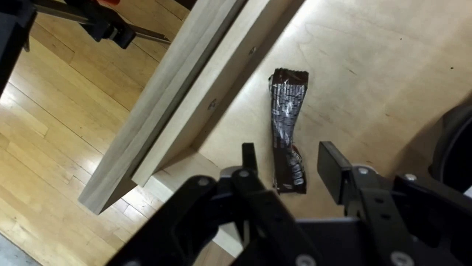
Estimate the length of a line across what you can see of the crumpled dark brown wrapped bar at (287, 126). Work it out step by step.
True size: about 12.4 cm
Edge pixels: (286, 192), (289, 69)
Size in the image = sqrt((289 - 286)^2 + (192 - 69)^2) = 123 px
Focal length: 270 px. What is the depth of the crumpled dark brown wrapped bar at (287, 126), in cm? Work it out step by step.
Distance from the camera = focal length * true size / size in the image = 270 * 12.4 / 123 = 27.2 cm
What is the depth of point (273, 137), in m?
0.28
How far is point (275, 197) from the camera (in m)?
0.10
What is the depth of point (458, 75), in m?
0.24
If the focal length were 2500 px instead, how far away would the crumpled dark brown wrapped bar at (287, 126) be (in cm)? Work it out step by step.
Distance from the camera = focal length * true size / size in the image = 2500 * 12.4 / 123 = 252.0 cm
